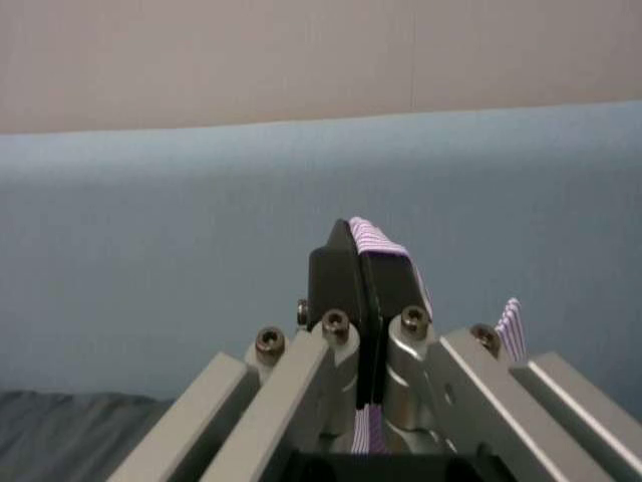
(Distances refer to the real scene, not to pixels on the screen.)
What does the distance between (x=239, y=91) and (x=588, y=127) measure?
1.726 ft

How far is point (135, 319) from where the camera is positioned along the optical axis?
0.594 m

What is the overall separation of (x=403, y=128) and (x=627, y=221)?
1.069 ft

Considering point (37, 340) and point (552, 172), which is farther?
point (37, 340)

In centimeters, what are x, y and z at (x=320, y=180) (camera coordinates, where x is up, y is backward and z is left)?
(6.7, -47.2, -0.4)

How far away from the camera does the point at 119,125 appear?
60.2 cm

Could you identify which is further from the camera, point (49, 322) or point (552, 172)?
point (49, 322)

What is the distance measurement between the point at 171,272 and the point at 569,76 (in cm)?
69.2

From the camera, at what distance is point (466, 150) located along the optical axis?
451 mm

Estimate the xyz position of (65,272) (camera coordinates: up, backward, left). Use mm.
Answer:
(-40, -572, 445)

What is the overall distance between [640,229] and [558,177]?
13.3 cm

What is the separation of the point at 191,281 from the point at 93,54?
0.340 metres

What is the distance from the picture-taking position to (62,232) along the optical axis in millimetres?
544

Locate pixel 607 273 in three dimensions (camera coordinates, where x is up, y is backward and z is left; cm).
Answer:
(-3.5, -48.0, -43.1)

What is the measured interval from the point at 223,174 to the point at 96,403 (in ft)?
1.504

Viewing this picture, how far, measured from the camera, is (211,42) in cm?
54.1

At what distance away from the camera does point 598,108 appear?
1.495 ft

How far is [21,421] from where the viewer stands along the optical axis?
59.4 centimetres

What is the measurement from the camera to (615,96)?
1.697 ft

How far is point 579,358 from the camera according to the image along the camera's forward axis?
0.529 m
